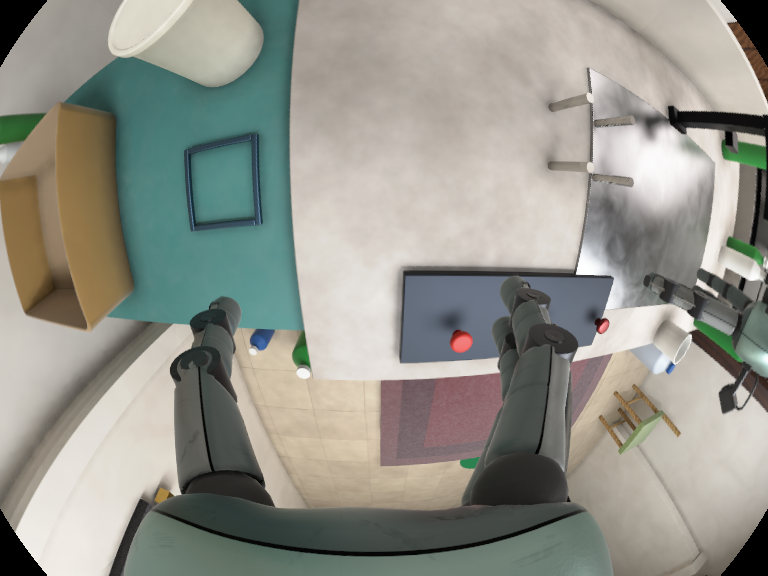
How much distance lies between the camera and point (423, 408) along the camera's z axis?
5.303 feet

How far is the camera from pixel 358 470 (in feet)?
6.505

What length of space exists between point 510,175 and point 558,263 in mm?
146

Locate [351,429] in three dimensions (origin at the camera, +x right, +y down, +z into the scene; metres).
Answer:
(-0.233, 1.015, 1.722)

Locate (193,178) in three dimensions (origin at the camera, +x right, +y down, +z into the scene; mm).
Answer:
(-253, -145, 271)

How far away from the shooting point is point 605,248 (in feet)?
1.011

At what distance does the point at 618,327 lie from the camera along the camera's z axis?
0.378 m

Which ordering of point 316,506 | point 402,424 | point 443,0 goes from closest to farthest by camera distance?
point 443,0
point 402,424
point 316,506

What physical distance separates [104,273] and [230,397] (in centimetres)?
42.3

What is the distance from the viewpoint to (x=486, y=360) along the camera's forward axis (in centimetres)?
38.1

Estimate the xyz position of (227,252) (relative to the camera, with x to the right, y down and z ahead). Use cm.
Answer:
(-21.0, -4.8, 31.4)

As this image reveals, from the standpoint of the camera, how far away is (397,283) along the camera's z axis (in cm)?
32.5

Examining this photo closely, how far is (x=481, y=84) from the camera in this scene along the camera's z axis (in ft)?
0.756

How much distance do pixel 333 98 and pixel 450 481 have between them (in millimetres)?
3006

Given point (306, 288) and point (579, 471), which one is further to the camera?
point (579, 471)

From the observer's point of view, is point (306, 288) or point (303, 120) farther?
point (306, 288)

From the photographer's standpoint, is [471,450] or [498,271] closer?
[498,271]

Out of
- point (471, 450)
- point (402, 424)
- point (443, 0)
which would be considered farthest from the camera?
point (471, 450)

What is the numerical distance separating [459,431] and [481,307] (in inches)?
71.62

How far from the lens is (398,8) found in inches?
7.39

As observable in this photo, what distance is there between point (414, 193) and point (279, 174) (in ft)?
0.527

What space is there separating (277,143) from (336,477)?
2.656m

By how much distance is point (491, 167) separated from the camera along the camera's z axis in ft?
0.890
